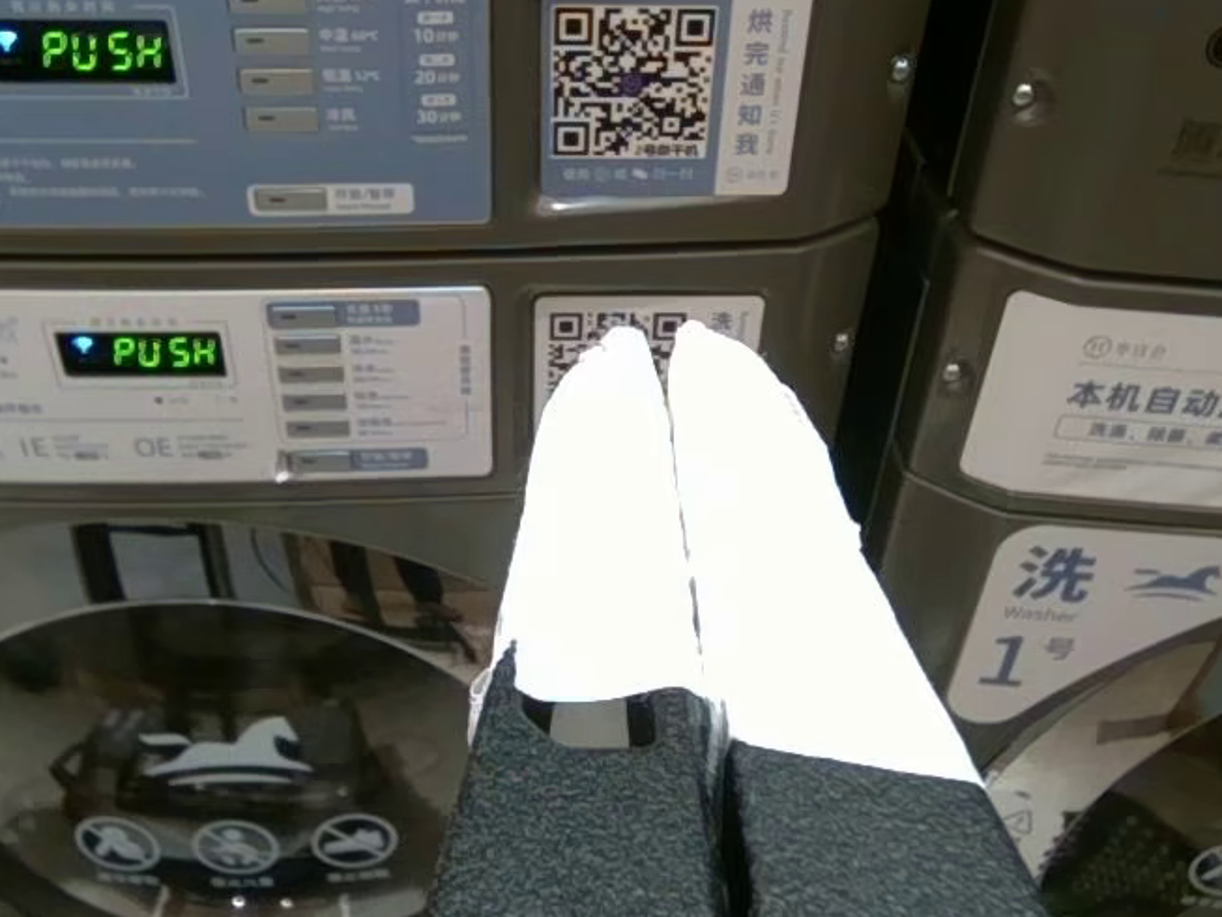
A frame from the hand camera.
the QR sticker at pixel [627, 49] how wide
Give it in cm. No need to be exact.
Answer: 6 cm.
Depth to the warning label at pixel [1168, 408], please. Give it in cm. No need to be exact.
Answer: 54 cm.
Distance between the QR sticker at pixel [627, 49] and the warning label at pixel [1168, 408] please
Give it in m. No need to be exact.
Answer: 0.29 m.
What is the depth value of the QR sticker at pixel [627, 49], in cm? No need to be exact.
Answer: 45 cm.
